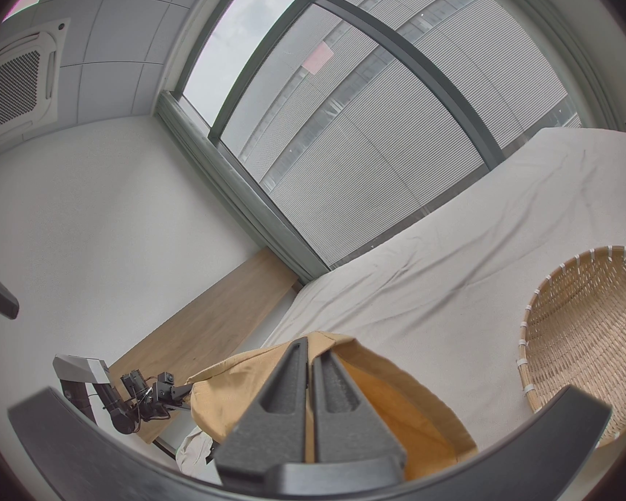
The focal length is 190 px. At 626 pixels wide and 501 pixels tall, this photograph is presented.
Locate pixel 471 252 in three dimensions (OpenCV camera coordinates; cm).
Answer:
(47.1, 1.2, 45.9)

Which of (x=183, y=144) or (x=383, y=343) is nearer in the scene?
(x=383, y=343)

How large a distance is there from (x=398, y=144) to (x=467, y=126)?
0.41 metres

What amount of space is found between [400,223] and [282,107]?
115.9cm

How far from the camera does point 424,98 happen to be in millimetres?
779

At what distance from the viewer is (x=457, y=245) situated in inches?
21.23

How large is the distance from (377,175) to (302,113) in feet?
2.18

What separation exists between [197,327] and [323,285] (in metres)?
0.82

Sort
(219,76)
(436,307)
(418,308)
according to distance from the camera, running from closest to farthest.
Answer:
(436,307)
(418,308)
(219,76)

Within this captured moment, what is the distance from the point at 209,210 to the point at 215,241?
31.2 cm

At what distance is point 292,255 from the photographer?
4.878 ft

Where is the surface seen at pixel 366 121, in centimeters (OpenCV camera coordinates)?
(32.7, -77.5, 97.3)

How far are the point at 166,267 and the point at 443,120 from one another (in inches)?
74.55

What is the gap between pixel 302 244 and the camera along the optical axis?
145.4 centimetres

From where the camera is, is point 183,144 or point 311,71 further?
point 183,144

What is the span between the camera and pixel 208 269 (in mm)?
1214

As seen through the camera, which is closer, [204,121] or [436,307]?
[436,307]

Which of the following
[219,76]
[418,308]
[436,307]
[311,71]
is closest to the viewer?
[436,307]

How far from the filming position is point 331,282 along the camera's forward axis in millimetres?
1214

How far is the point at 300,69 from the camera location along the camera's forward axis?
94.4 cm

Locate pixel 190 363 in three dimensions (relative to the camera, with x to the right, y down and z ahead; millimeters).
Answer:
(-636, 605, 796)

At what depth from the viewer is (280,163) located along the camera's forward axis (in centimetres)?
134.2

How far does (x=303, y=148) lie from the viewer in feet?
3.99
